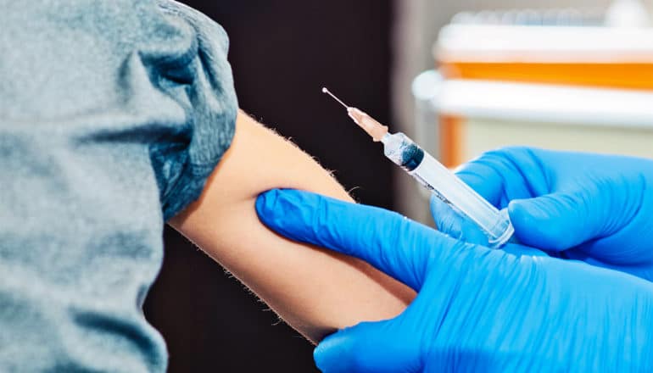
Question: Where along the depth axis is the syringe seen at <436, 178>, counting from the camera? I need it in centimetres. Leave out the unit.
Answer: 47.7

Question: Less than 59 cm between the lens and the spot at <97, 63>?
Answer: yes

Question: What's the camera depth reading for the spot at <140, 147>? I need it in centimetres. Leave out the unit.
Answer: 37.4

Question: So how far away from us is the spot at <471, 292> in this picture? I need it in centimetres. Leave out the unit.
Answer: 45.4

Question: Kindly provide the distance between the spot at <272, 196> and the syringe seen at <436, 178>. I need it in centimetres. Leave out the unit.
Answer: 6.7

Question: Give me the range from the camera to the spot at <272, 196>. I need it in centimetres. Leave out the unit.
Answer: 45.7

